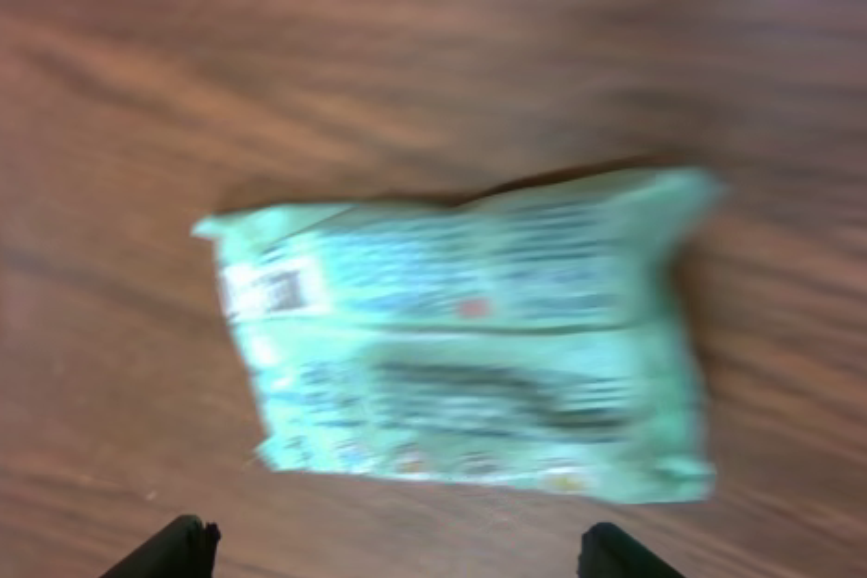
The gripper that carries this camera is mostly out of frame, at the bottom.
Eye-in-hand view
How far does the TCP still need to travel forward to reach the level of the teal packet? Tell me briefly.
6.6 cm ahead.

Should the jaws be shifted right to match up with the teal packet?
yes

